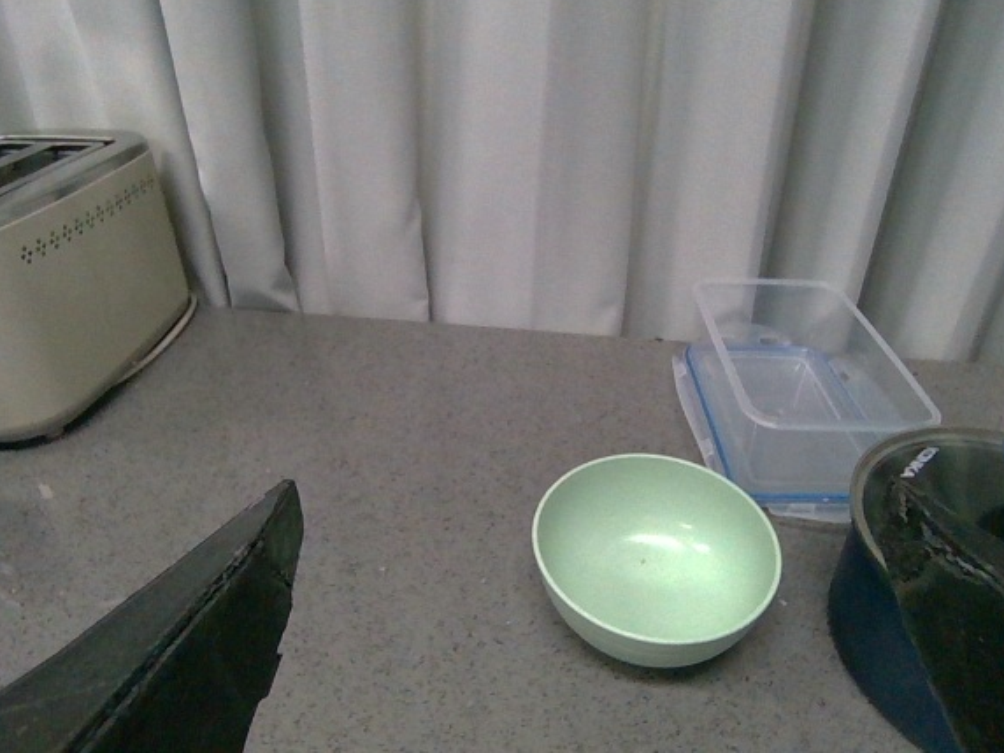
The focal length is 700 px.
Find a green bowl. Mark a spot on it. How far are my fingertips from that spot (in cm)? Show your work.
Where the fingertips would meet: pixel (573, 497), depth ≈ 10.0 cm
Green bowl: pixel (657, 559), depth ≈ 43.3 cm
Forward = object depth - fingertip depth = 43.3 - 10.0 = 33.3 cm
Right of the fingertips ≈ 7.8 cm
Down from the fingertips ≈ 11.3 cm
Total distance = sqrt(forward^2 + right^2 + down^2) = sqrt(33.3^2 + 7.8^2 + 11.3^2) = 36.0 cm
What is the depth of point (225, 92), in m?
0.584
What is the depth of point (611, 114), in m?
0.577
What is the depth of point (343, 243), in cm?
66.0
